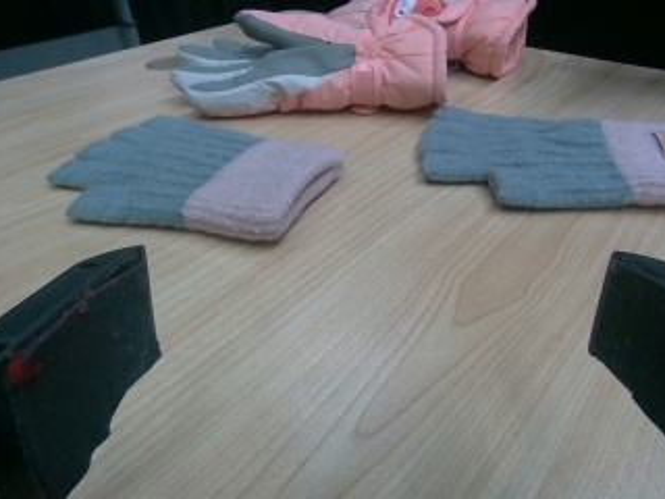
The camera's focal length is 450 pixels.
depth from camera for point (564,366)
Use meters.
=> I'd estimate 0.154 meters.
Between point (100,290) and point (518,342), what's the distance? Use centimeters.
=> Around 14.0 centimeters.
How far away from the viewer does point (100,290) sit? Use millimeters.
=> I'd say 74 millimeters.
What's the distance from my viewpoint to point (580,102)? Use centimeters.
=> About 33.8 centimeters from the camera.
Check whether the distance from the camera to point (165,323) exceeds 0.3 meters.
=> no
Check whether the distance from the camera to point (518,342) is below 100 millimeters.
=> no
